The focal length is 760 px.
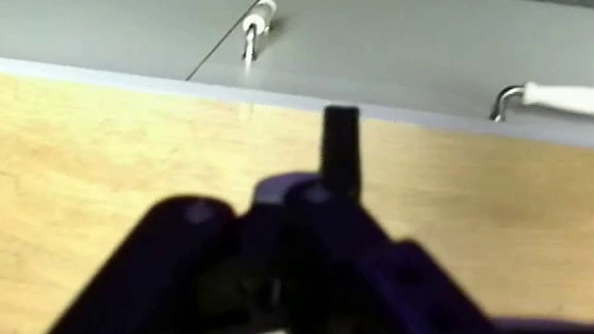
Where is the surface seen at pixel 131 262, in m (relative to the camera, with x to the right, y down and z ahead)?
(-0.022, 0.013, 0.107)

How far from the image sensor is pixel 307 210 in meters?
0.12

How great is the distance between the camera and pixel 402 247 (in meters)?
0.10

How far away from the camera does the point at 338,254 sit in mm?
105

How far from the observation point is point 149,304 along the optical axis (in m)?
0.10

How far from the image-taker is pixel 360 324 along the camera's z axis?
98 millimetres

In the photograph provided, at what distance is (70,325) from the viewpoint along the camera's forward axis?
96 mm

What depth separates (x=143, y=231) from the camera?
11.5cm

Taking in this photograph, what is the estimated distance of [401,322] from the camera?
0.290 feet

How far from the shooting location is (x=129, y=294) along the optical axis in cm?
10.1
